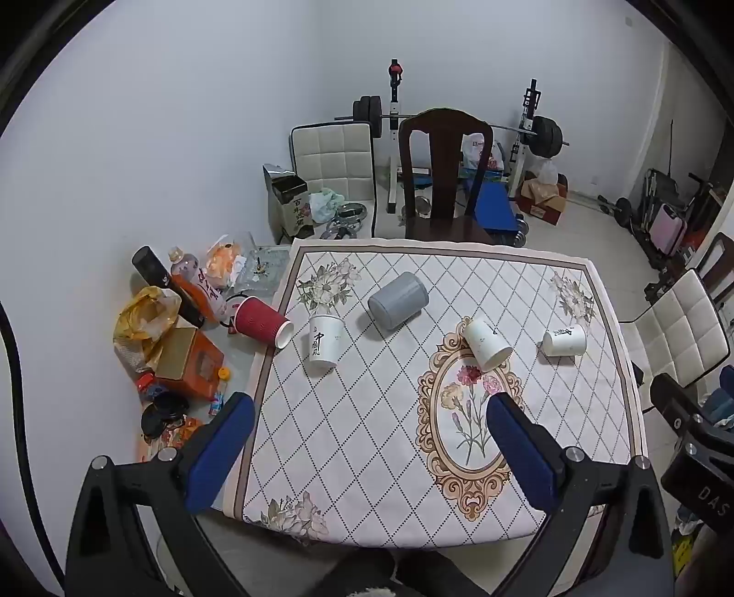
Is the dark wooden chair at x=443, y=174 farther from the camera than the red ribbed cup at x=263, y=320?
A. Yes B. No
A. Yes
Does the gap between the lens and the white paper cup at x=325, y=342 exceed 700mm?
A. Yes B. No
B. No
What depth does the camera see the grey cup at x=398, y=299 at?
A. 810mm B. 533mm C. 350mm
B. 533mm
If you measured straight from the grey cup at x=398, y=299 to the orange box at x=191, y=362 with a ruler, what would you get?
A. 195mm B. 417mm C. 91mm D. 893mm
B. 417mm
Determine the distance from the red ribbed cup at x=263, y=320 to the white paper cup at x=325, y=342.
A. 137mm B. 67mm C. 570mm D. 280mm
A. 137mm
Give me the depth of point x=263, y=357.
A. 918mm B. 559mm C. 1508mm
B. 559mm
